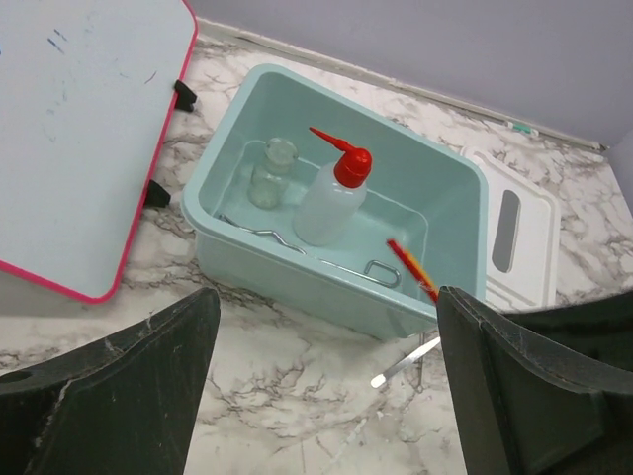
Calculate the distance from the thin metal spatula @ <407, 361> to the spot at pixel <534, 76>. Measure in cm. Number only. -> 59.6
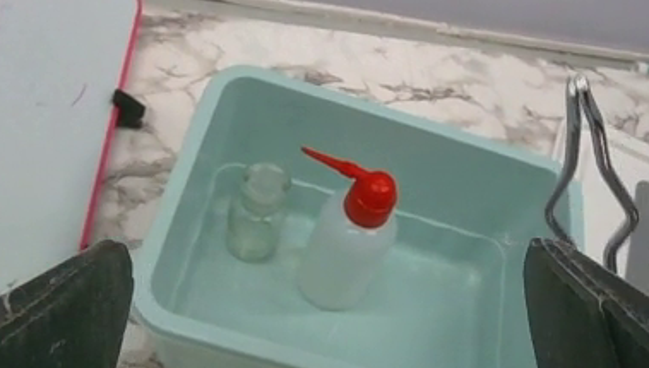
Calculate the distance from the spot at pixel <519, 93> to the spot at pixel <257, 300>. Measure in cm. Number only. -> 39.2
